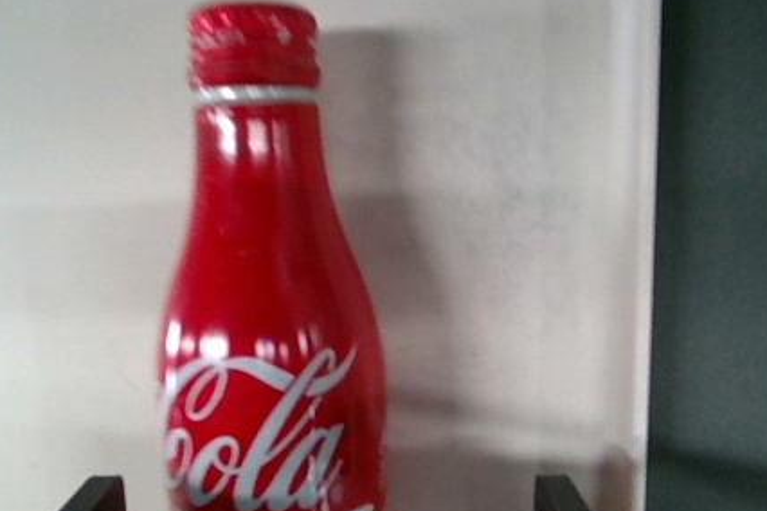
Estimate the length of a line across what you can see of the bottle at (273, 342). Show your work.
Physical size: about 5.4 cm
Endpoints: (159, 346), (381, 339)
Size in pixels = sqrt((381 - 159)^2 + (346 - 339)^2) = 222 px
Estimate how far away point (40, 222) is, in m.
0.222
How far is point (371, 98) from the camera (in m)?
0.186
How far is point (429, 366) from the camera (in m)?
0.190
